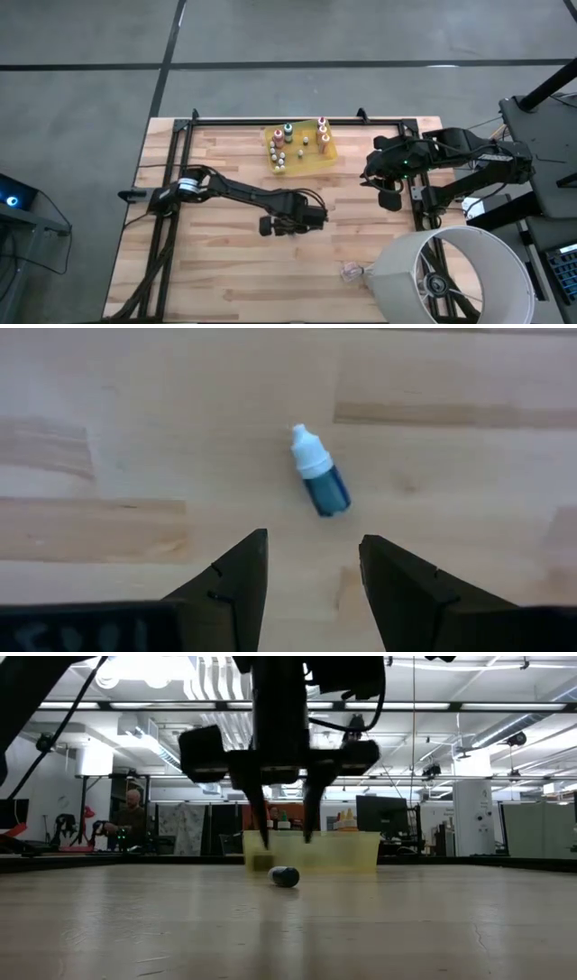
Getting the TCP in line with the stray food coloring bottle at (320, 481) takes 0.4 cm to the right and 1.1 cm up.
Counting only the direction the gripper points, the stray food coloring bottle at (320, 481) is ahead of the jaw tips by 4.2 cm.
